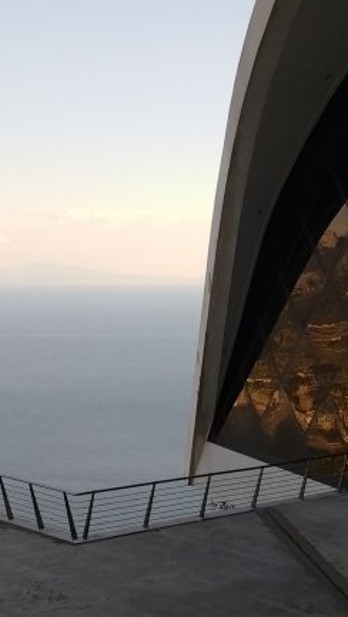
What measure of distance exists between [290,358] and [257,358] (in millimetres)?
1173

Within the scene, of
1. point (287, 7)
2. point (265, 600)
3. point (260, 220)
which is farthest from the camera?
point (260, 220)

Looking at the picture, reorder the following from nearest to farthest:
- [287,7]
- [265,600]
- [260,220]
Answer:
[265,600] < [287,7] < [260,220]

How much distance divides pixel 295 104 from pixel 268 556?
966 cm

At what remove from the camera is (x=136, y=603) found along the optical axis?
11.9 meters

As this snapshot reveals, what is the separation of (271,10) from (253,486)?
9.48 m

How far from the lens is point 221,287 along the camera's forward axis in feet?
72.4

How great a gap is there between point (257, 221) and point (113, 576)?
10504mm

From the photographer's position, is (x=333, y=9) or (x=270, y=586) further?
(x=333, y=9)

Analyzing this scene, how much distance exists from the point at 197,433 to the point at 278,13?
30.9ft

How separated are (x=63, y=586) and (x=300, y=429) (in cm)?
874

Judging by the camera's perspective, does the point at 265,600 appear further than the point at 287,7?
No

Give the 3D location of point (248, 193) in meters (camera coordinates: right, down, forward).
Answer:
(1.50, -2.31, 21.28)

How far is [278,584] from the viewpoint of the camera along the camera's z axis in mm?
12596

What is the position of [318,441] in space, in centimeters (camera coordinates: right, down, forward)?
(271, 248, 1985)

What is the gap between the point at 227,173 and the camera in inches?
815

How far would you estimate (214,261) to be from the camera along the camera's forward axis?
857 inches

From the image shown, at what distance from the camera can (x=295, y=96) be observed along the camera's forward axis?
20.2 m

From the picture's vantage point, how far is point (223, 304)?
2223 centimetres

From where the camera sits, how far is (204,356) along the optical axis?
2253 cm

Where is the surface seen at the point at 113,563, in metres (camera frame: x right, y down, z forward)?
(-0.76, 3.24, 13.66)

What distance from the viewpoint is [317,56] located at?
63.8 ft

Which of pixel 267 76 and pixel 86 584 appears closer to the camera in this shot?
pixel 86 584
